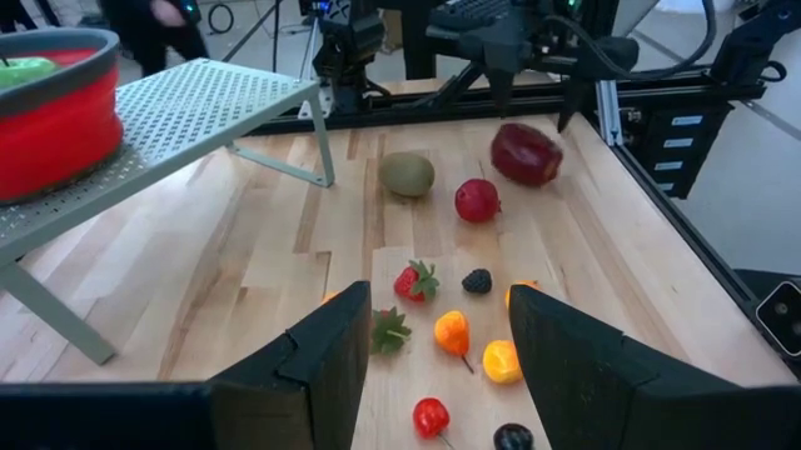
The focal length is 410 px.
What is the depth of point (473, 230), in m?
0.44
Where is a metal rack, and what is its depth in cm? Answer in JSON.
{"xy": [193, 106], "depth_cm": 40.6}
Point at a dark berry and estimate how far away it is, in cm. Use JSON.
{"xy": [477, 283], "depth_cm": 36.5}
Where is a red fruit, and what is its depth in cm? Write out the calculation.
Location: (477, 194)
Edge pixels: (454, 200), (498, 200)
Apparent span = 498 − 454 = 44 px
Real span ≈ 4.6 cm
Distance = focal length × real span ÷ apparent span = 410 × 4.6 ÷ 44 = 42.9 cm
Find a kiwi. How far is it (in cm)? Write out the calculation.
Location: (404, 168)
Edge pixels: (380, 167), (433, 181)
Apparent span = √((433 − 380)² + (181 − 167)²) = 55 px
Real span ≈ 6.6 cm
Distance = focal length × real span ÷ apparent span = 410 × 6.6 ÷ 55 = 49.2 cm
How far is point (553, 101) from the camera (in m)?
0.63
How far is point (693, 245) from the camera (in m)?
0.40
